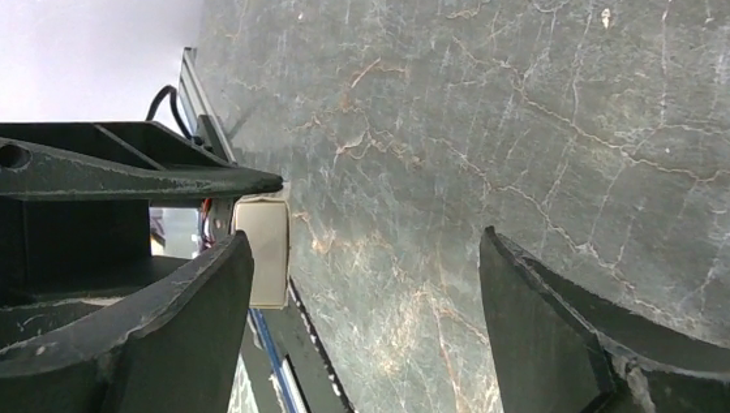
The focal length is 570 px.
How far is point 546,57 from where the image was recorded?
184 millimetres

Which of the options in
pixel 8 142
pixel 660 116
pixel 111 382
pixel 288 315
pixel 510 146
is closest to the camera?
pixel 111 382

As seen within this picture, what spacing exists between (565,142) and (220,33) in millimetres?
510

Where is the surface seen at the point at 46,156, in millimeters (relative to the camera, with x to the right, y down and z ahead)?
(-98, -15, 173)

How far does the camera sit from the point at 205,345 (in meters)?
0.108

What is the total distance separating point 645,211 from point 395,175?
0.443 feet

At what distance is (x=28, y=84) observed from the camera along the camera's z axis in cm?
75.3

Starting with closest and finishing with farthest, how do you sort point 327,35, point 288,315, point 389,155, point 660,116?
point 660,116
point 389,155
point 327,35
point 288,315

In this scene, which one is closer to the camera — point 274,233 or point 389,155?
point 274,233

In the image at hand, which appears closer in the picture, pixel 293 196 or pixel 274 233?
pixel 274 233

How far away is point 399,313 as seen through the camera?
265mm

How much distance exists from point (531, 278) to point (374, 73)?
8.01 inches

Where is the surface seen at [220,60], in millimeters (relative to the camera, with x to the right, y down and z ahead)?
(-155, -158, 602)

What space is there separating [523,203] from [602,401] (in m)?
0.127

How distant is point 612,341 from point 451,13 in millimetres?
184

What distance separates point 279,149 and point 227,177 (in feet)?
0.785

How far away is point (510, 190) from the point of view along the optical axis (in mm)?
199

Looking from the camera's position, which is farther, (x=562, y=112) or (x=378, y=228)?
(x=378, y=228)

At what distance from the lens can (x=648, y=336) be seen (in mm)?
81

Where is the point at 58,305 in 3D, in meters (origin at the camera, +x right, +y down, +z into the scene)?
(-0.096, 0.031, 0.178)

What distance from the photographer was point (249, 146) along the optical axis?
0.497 meters

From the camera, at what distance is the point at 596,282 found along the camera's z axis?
16.6 cm

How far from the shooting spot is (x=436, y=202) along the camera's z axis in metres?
0.239
